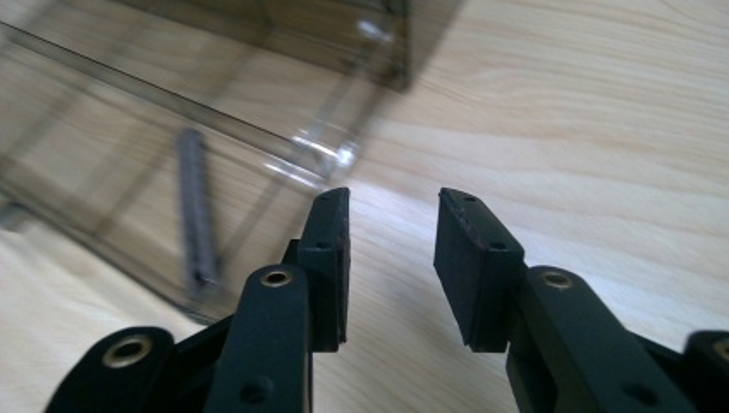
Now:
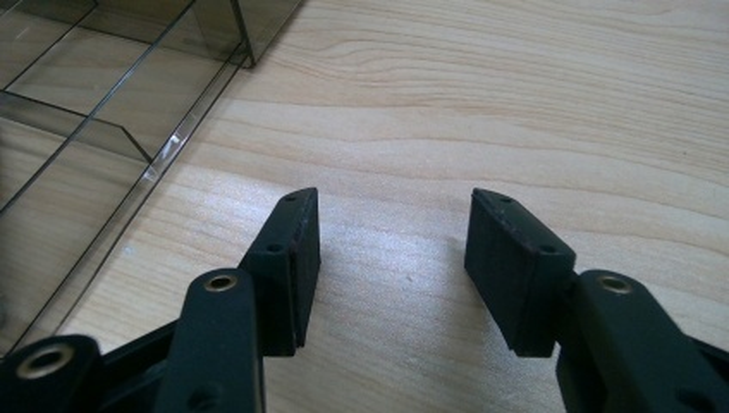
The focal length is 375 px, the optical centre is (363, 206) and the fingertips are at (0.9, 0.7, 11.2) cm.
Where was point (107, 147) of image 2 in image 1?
[290, 159]
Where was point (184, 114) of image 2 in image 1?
[346, 131]
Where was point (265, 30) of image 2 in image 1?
[415, 53]
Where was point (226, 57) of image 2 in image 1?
[380, 80]
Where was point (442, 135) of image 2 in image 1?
[583, 169]
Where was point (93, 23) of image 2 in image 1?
[265, 42]
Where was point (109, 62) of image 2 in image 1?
[283, 80]
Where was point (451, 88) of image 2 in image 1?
[593, 121]
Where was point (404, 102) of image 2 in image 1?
[546, 133]
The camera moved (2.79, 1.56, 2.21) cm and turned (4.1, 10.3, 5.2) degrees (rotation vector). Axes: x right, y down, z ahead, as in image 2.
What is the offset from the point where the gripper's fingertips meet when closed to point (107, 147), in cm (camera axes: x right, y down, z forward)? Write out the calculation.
Match in image 1: (290, 159)
Lens distortion: small
With the camera's turn undone = (290, 159) rotated by (-4.1, -10.3, -5.2) degrees = (214, 195)
Parallax in x = 214 - 107 = 107 px
Pixels from centre = 214 - 363 = -149 px
Depth = (focal length · move right - pixels from centre · move ahead) / parallax = (375 · 2.79 - (-149) · 2.21) / 107 = (1046.25 - (-329.29)) / 107 = 1375.54 / 107 = 12.9 cm
Right of the camera = (x - centre x) · depth / focal length = (107 - 363) · 12.9 / 375 = -8.8 cm
Down from the camera = (y - centre y) · depth / focal length = (147 - 206) · 12.9 / 375 = -2.0 cm
From the fingertips = (right, down, depth) - fingertips = (-8.8, -2.0, 12.9) - (0.9, 0.7, 11.2) = (-9.7, -2.7, 1.7) cm
If I closed now, would that point be between the fingertips? no
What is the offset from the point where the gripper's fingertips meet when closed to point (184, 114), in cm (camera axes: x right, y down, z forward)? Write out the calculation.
Match in image 1: (346, 131)
Lens distortion: small
With the camera's turn undone = (346, 131) rotated by (-4.1, -10.3, -5.2) degrees = (272, 162)
Parallax in x = 272 - 184 = 88 px
Pixels from centre = 272 - 363 = -91 px
Depth = (focal length · move right - pixels from centre · move ahead) / parallax = (375 · 2.79 - (-91) · 2.21) / 88 = (1046.25 - (-201.11)) / 88 = 1247.36 / 88 = 14.2 cm
Right of the camera = (x - centre x) · depth / focal length = (184 - 363) · 14.2 / 375 = -6.8 cm
Down from the camera = (y - centre y) · depth / focal length = (114 - 206) · 14.2 / 375 = -3.5 cm
From the fingertips = (right, down, depth) - fingertips = (-6.8, -3.5, 14.2) - (0.9, 0.7, 11.2) = (-7.7, -4.2, 3.0) cm
If I closed now, would that point be between the fingertips? no
